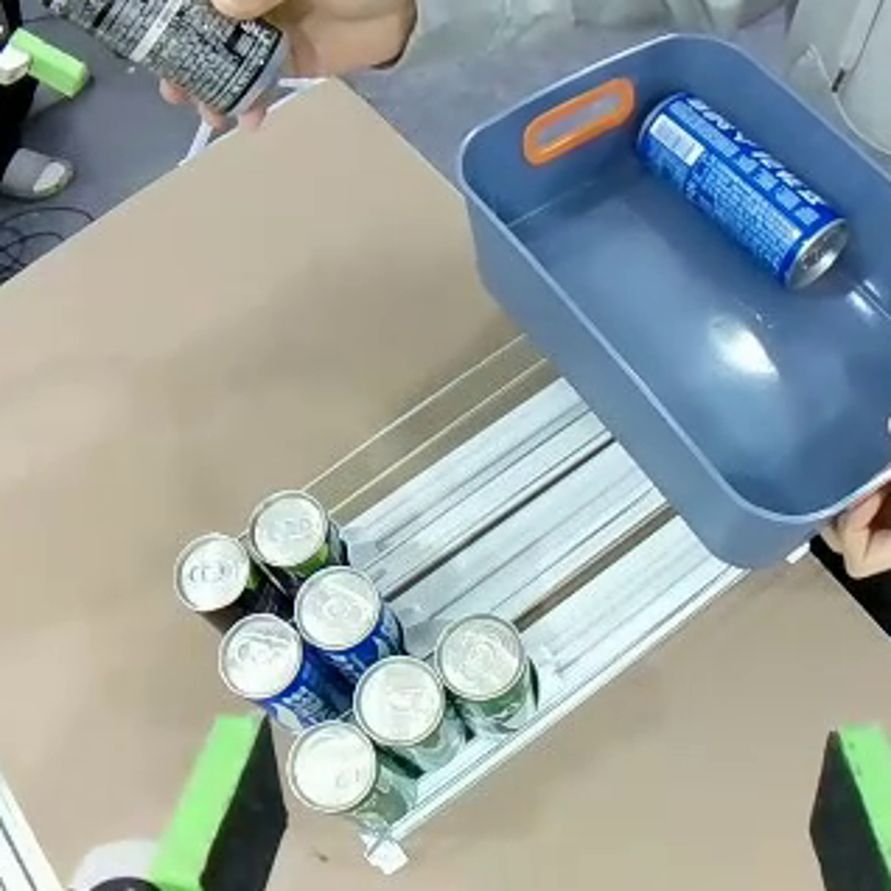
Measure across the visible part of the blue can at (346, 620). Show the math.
Actual size: about 5.0 cm
Endpoints: (311, 645), (380, 597)
Size in pixels = sqrt((380 - 311)^2 + (645 - 597)^2) = 84 px
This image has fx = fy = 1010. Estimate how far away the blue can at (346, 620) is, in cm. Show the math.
Distance = focal length * actual size / size in pixels = 1010 * 5.0 / 84 = 60.1 cm
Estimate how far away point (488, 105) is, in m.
2.093
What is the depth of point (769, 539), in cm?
46.3
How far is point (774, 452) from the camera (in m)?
0.543
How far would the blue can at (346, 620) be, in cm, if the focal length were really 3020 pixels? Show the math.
Distance = focal length * actual size / size in pixels = 3020 * 5.0 / 84 = 179.8 cm
